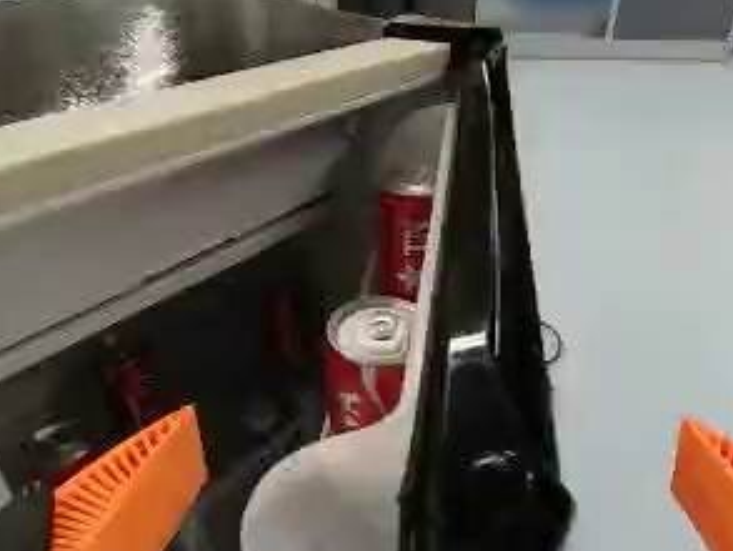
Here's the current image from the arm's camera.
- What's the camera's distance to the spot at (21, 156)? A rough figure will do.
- 29 cm
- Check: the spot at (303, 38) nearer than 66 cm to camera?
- yes
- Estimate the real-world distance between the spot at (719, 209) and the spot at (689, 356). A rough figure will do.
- 94 cm
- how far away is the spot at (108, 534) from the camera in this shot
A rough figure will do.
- 14 cm
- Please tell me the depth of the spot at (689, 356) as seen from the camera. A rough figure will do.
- 136 cm
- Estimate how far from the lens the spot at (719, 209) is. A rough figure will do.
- 203 cm
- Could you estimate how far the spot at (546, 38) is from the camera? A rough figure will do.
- 376 cm
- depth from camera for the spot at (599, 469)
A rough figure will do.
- 109 cm
